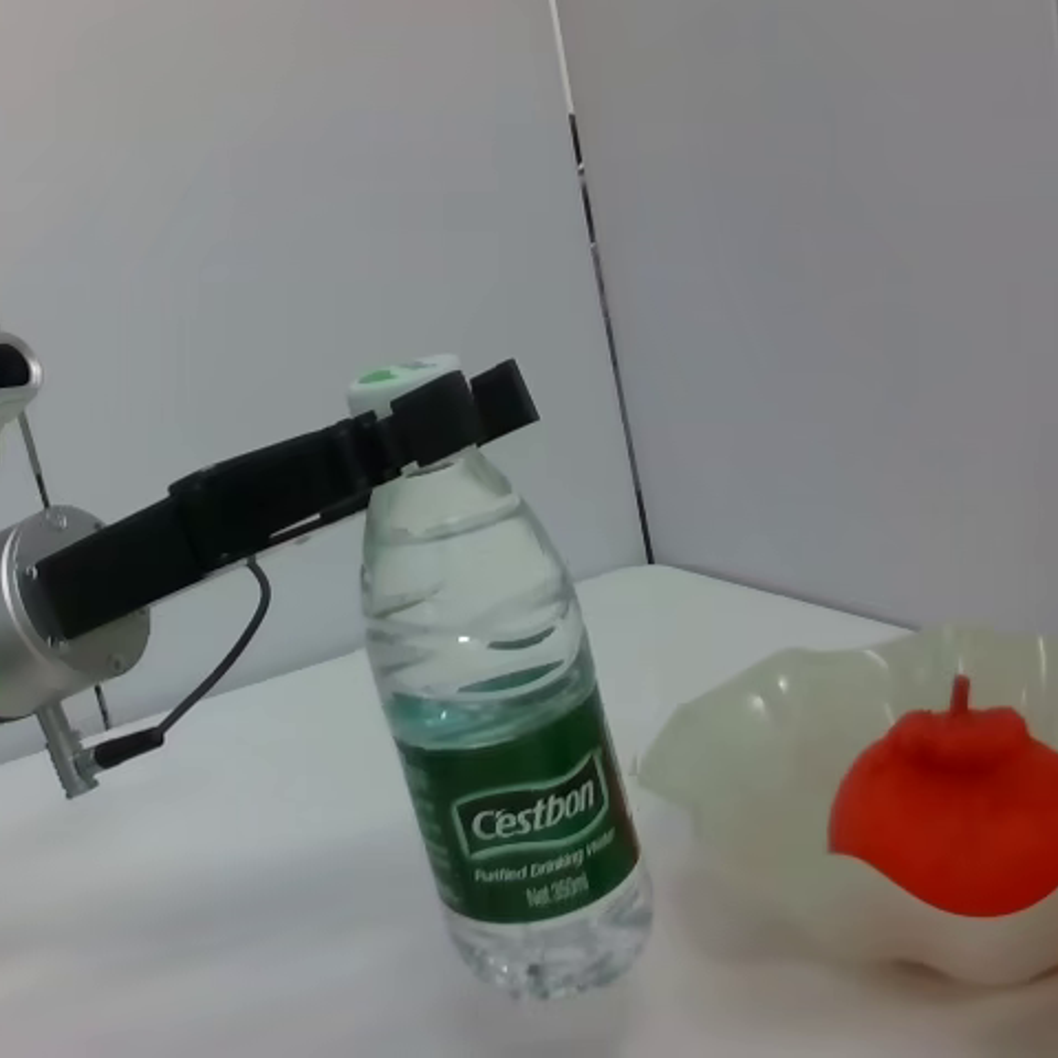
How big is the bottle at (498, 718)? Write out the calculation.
Actual size ≈ 15.2 cm
Endpoints: (426, 465), (576, 991)
Apparent size = sqrt((576 - 426)^2 + (991 - 465)^2) = 547 px
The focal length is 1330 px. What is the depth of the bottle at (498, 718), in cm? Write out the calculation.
Distance from the camera = focal length * actual size / apparent size = 1330 * 15.2 / 547 = 37.0 cm
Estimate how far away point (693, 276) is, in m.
0.81
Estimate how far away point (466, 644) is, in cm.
34.9
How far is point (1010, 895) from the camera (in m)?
0.40
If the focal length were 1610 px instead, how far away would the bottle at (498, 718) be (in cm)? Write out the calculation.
Distance from the camera = focal length * actual size / apparent size = 1610 * 15.2 / 547 = 44.7 cm
